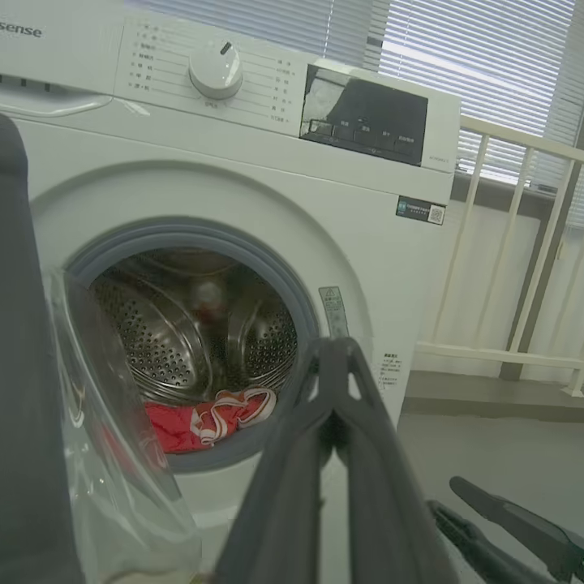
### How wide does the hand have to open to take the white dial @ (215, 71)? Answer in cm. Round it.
Looks like 6 cm.

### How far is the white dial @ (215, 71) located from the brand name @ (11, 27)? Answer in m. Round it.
About 0.19 m apart.

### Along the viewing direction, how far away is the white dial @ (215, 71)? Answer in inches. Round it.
Roughly 16 in from the viewpoint.

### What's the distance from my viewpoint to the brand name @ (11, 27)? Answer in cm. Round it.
The depth is 35 cm.

